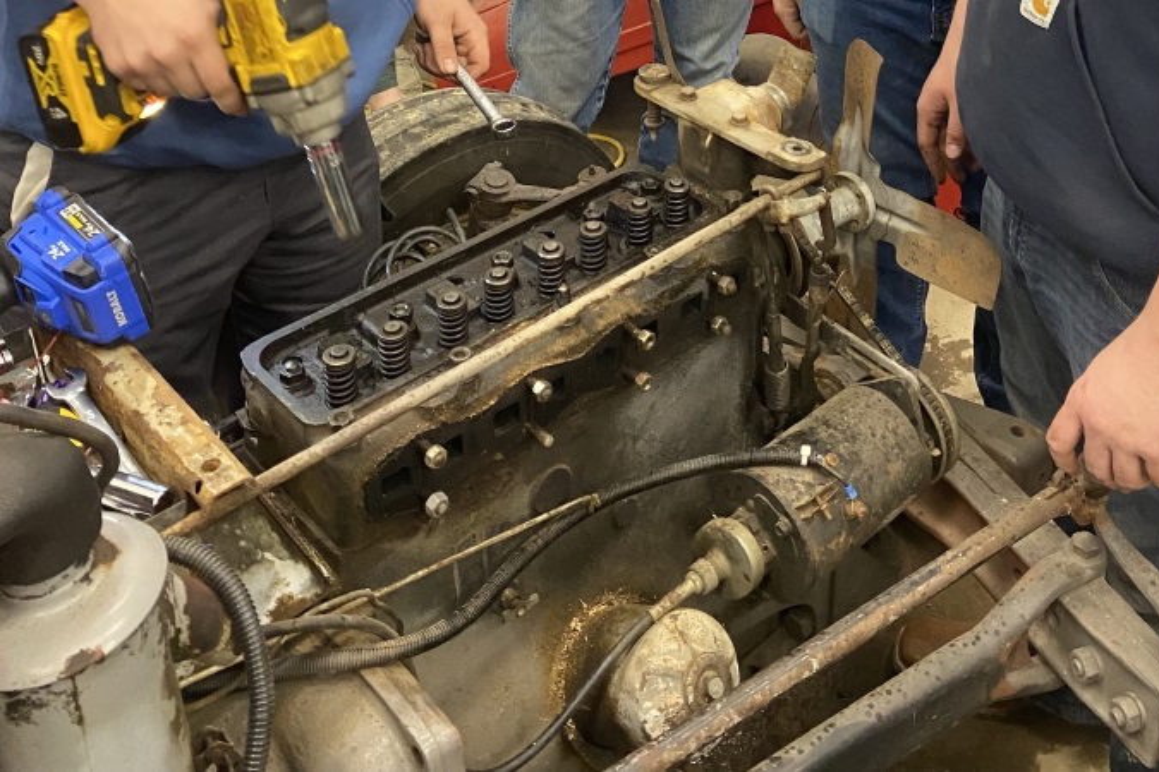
Q1. What's the spatial distance between the hose at (510,572) and the rusty metal rod at (483,357) (m)? A rough figure will do. Number only.
A1. 0.2

Q2. Need depth of the rusty metal rod at (483,357) from the camera. I need it in m. A rough figure will do. Number only.
A2. 1.9

Q3. So how far away from us is the hose at (510,572) in this picture (m)? A rough figure will do. Number only.
A3. 2.0

Q4. Check whether the width of the hose at (510,572) is under 0.041 m. Reply YES or NO.
A4. YES

